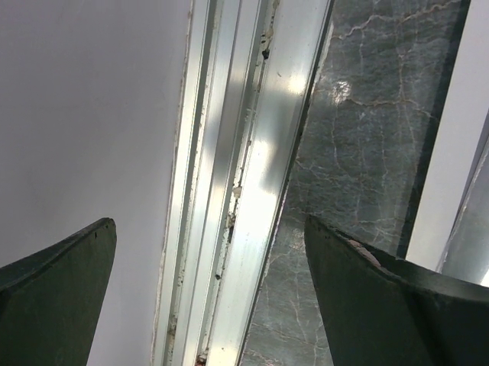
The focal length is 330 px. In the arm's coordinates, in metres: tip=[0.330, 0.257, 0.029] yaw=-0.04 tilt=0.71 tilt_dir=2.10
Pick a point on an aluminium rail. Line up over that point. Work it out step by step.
Aluminium rail: at (209, 221)
Where the gripper would land: (237, 200)
Gap right in the picture ≈ -0.023 m
Gap up in the picture ≈ -0.021 m
Picture right, in the arm's axes = (cos(yaw), sin(yaw)) = (cos(-0.04), sin(-0.04)) = (0.999, -0.040)
Picture up, in the arm's axes = (-sin(yaw), cos(yaw)) = (0.040, 0.999)
Move = gap right × picture right + gap up × picture up = -0.023 × (0.999, -0.040) + (-0.021) × (0.040, 0.999) = (-0.024, -0.020) m
Goal = tip + move = (0.330, 0.257) + (-0.024, -0.020) = (0.306, 0.237) m
Length of the move = √((-0.024)² + (-0.020)²) = 0.031 m
Lined up to begin with (within 0.02 m)? 0.031 ≥ 0.02, so no
